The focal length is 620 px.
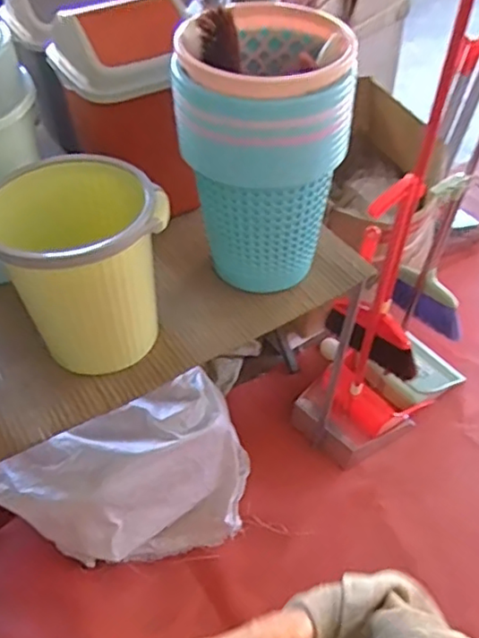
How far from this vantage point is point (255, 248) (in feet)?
3.329

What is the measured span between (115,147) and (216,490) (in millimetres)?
802

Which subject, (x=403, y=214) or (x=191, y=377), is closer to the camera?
(x=403, y=214)

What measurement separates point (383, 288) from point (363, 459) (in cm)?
50.1

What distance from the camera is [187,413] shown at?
138.3cm

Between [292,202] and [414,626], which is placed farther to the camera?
[292,202]

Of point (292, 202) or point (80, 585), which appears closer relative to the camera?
point (292, 202)

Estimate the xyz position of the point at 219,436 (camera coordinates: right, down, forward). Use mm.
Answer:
(-45, 270, 1407)

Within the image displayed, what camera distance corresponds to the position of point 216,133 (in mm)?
893

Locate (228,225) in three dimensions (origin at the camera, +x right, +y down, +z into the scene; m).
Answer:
(-0.017, -0.148, 0.998)

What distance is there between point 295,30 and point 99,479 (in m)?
0.923

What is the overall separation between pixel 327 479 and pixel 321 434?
0.410ft

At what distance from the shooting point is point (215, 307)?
1.059 metres

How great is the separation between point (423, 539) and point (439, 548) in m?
0.043

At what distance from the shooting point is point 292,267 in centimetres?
107.9

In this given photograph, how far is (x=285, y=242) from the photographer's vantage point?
101.8 cm

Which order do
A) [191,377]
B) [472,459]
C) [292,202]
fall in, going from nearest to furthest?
[292,202] < [191,377] < [472,459]

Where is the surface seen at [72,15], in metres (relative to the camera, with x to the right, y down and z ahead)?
(-0.269, -0.488, 1.041)

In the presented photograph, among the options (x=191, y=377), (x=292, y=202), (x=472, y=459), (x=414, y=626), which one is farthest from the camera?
(x=472, y=459)

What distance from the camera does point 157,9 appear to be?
1109 mm

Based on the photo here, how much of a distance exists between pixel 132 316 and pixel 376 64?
4.815 ft

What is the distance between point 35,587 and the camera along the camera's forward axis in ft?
4.758

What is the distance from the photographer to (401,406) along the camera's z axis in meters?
1.699
